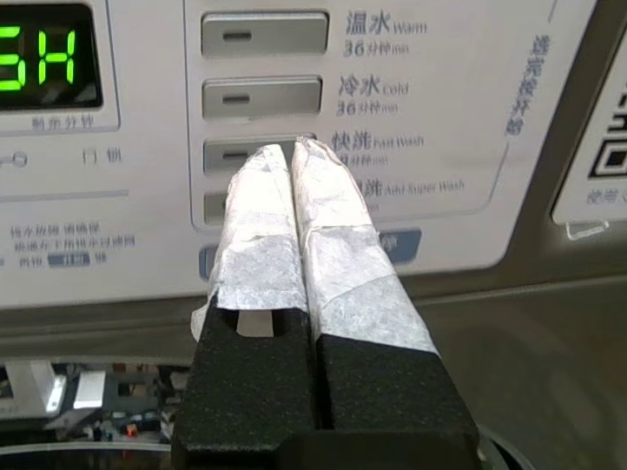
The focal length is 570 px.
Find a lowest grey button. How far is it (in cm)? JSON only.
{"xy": [238, 34], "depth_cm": 13.2}
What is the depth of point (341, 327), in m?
0.080
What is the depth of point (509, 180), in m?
0.172
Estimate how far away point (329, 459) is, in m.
0.060
